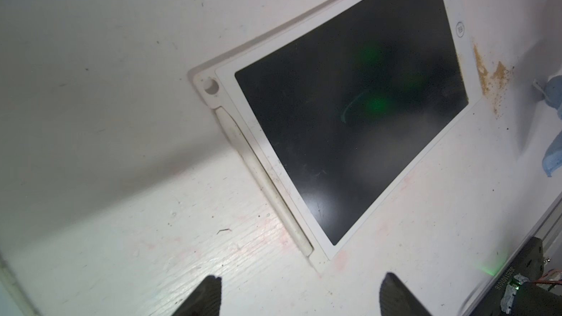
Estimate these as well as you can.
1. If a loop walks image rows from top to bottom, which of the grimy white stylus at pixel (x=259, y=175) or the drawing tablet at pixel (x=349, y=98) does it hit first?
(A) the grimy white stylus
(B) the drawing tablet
B
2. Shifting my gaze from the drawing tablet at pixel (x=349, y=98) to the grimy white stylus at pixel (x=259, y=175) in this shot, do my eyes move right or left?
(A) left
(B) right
A
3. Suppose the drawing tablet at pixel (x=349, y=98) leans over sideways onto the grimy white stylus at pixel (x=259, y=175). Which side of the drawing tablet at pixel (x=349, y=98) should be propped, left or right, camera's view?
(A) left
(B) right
A
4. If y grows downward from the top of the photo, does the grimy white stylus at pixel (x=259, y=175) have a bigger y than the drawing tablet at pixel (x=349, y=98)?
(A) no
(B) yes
B
